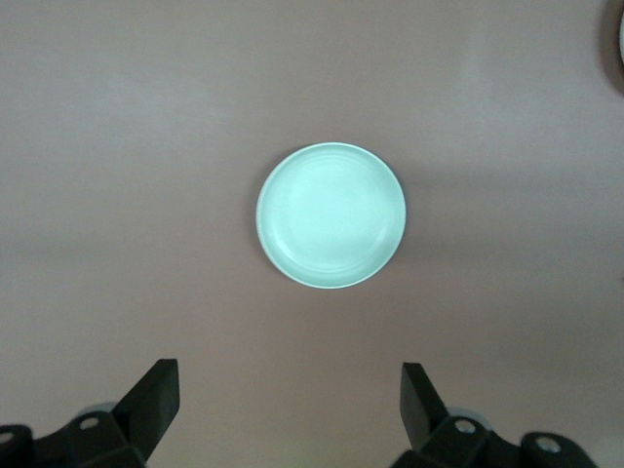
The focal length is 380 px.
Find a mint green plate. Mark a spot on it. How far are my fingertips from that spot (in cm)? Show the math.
Where the fingertips would meet: pixel (291, 381), depth: about 16.4 cm
Mint green plate: pixel (330, 212), depth: about 53.1 cm
Forward = object depth - fingertip depth = 53.1 - 16.4 = 36.7 cm
Right of the fingertips: about 3.1 cm
Down from the fingertips: about -9.9 cm
Straight-line distance = sqrt(forward^2 + right^2 + down^2) = sqrt(36.7^2 + 3.1^2 + (-9.9)^2) = 38.1 cm
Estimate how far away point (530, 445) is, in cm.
9.6
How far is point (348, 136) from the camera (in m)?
0.51
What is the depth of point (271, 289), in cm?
55.4
